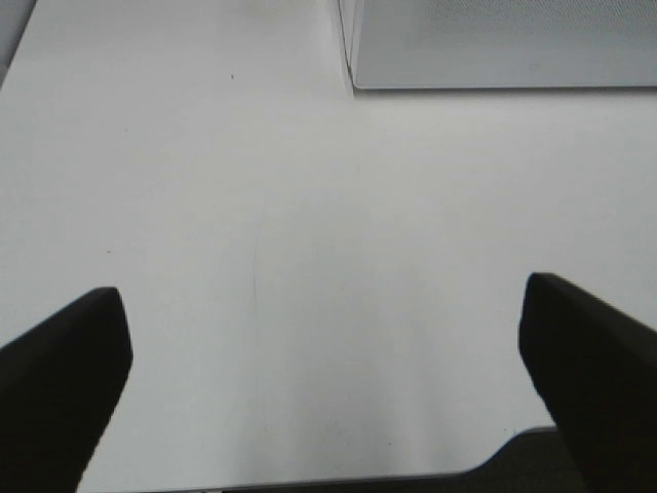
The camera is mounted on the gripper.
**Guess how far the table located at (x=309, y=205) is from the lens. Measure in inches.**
around 17.1 inches

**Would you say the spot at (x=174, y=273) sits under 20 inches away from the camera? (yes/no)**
yes

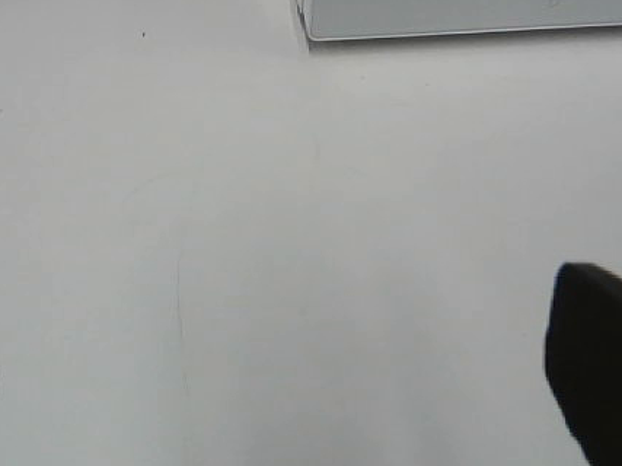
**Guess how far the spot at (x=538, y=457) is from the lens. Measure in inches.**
around 14.0 inches

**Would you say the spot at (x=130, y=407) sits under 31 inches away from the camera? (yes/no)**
yes

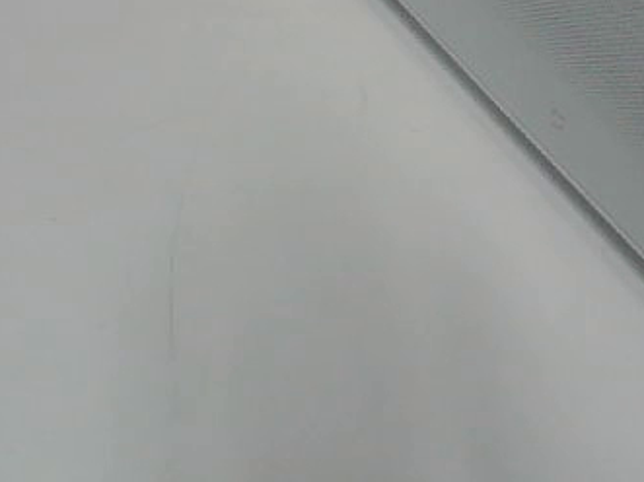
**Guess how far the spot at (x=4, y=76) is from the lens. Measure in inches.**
around 18.4 inches

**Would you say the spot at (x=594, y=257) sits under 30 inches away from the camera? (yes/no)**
yes

